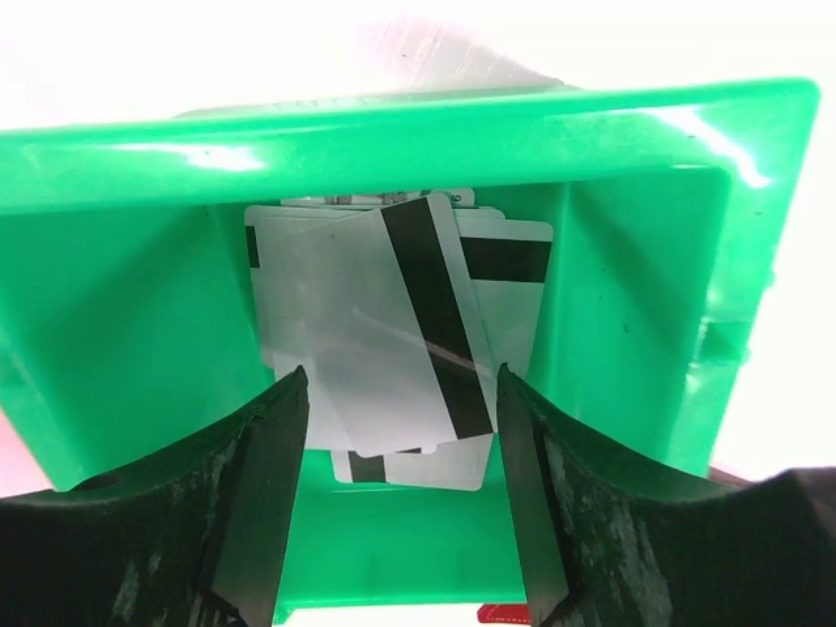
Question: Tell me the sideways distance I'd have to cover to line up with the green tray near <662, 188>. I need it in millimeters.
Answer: Best guess: 52 millimeters to the right.

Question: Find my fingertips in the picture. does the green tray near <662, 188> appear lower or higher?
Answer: In the picture, the green tray near <662, 188> appears higher than the fingertips.

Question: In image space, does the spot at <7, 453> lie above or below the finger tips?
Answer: In the image, the spot at <7, 453> is below the finger tips.

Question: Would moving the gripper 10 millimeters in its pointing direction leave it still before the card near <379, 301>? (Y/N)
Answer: Y

